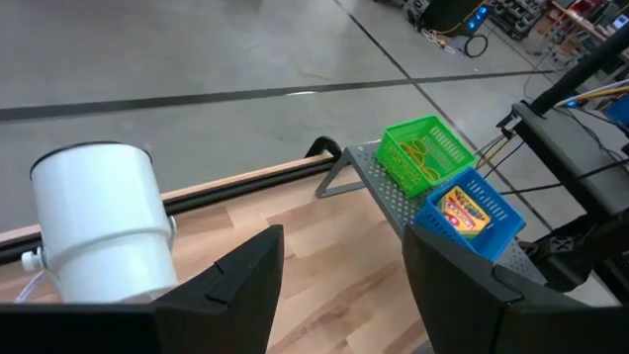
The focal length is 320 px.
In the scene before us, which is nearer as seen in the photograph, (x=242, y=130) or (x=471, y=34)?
(x=242, y=130)

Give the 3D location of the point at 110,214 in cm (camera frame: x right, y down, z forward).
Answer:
(-18.0, 3.3, 28.1)

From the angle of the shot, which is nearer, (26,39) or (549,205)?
(26,39)

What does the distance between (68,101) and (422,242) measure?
193.6cm

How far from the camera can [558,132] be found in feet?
3.062

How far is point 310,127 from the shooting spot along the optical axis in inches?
83.67

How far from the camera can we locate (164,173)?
4.920 ft

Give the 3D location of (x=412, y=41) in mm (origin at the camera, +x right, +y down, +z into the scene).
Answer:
(1198, -1653, 3882)

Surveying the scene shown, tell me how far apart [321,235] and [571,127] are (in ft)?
3.133

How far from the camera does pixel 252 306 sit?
69 millimetres

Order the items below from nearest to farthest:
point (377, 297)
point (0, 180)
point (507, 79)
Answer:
point (377, 297) < point (0, 180) < point (507, 79)

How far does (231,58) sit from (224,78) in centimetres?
24.9

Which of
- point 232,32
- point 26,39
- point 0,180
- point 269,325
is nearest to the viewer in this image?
point 269,325

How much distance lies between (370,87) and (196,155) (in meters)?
1.716

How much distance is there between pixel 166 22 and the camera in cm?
221.7

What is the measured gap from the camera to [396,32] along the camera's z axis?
3853mm

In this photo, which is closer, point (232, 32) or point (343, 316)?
point (343, 316)

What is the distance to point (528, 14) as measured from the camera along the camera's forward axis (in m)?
5.311

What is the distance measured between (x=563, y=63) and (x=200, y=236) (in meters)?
7.020

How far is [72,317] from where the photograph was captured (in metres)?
0.035

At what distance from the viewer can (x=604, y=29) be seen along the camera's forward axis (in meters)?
5.115

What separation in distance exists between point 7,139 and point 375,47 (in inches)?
118.41

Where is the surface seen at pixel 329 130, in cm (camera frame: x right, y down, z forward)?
(10.5, -31.9, 218.9)
